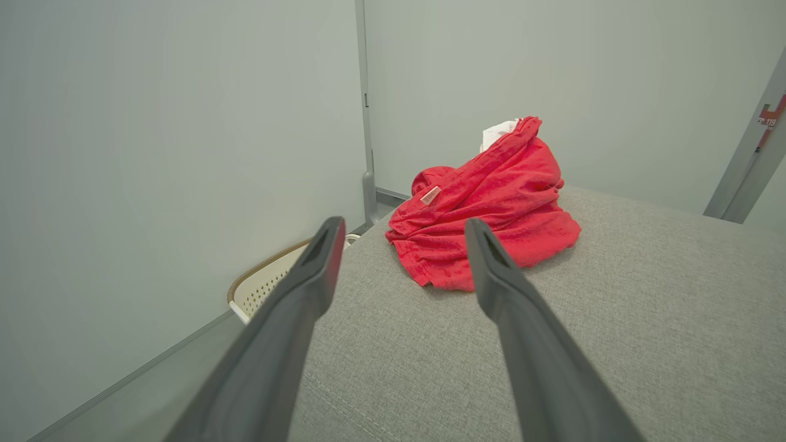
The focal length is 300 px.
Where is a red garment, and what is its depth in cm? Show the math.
Pixel: (500, 188)
Edge pixels: (399, 257), (559, 176)
Size in pixels = √((559 − 399)² + (257 − 176)²) = 179 px
Real size ≈ 21.1 cm
Depth = focal length × real size ÷ size in pixels = 300 × 21.1 ÷ 179 = 35.4 cm
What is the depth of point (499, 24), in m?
0.718
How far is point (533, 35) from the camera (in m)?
0.690
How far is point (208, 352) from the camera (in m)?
0.621
